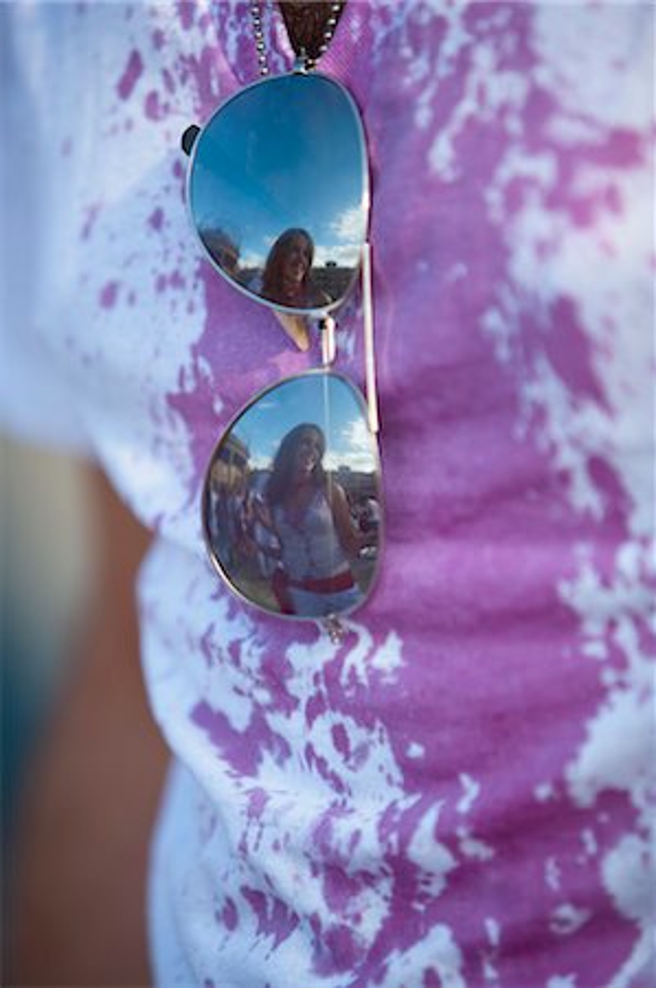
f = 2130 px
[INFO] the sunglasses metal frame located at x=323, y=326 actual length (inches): 6
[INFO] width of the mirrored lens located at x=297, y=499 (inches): 2
